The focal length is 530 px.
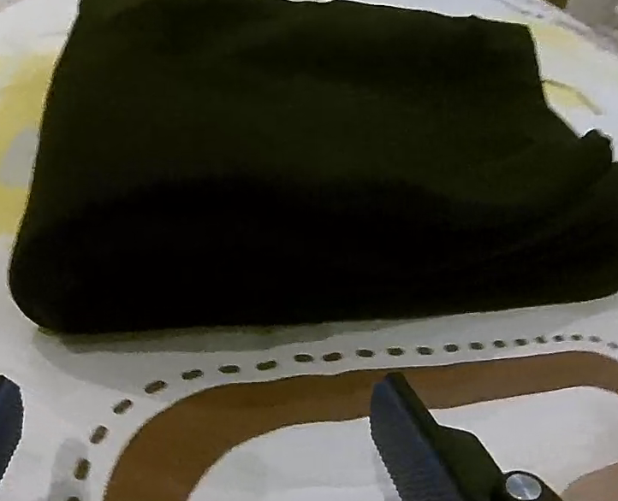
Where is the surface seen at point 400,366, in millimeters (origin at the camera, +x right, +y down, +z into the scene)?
(33, 41, 182)

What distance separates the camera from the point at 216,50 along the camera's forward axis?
0.23 meters

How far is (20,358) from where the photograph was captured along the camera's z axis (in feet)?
0.47

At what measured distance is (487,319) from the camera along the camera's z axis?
0.699ft

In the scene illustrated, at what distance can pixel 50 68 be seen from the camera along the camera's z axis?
0.995ft

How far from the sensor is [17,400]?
0.321 ft

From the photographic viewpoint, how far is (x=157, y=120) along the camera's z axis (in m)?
0.16

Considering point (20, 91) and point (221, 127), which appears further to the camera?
point (20, 91)

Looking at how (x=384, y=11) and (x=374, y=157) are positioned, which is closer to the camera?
(x=374, y=157)

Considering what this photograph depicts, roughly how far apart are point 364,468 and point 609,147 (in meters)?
0.19

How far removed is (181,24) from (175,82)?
2.59 inches

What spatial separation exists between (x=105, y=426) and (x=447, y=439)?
0.311 ft

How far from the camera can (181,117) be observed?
162 mm

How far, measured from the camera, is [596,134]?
0.23 metres

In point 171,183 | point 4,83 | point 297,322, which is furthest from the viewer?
point 4,83

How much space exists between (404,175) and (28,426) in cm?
13.9

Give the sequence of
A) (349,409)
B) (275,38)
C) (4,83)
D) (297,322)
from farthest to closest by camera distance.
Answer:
(4,83)
(275,38)
(297,322)
(349,409)

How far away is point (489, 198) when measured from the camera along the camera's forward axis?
186mm

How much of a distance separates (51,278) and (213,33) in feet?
0.51

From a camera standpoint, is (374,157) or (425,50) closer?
(374,157)

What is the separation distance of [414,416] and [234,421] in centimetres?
6.7

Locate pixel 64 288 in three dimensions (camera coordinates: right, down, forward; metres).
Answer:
(-0.070, 0.011, 0.139)

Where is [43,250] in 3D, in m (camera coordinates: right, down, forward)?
(-0.073, 0.000, 0.132)
